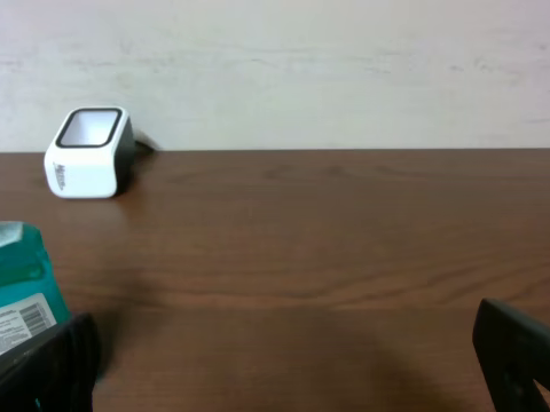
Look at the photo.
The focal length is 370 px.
Q: Pixel 104,337: less than 220 millimeters from camera?
A: No
Q: What's the depth to pixel 308,379? In mm, please. Number only.
A: 259
Q: Where along the depth axis is pixel 422,90, counting from the camera? In mm, please. Number only.
A: 550
Q: Would pixel 197,213 be farther from the viewpoint than pixel 30,137?
A: No
